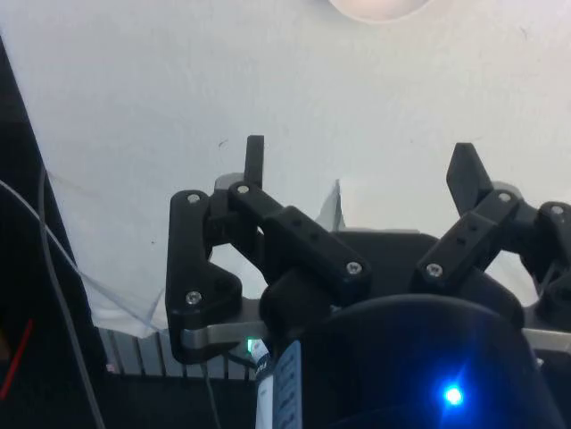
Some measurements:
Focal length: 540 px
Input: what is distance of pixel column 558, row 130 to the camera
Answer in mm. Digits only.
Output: 634
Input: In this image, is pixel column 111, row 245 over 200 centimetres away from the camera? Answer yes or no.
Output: no
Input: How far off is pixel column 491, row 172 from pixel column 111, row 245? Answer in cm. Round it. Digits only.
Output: 54
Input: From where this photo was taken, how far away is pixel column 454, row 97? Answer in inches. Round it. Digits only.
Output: 24
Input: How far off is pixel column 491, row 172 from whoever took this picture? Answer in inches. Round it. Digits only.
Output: 27
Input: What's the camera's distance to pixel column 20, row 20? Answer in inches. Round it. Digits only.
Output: 22
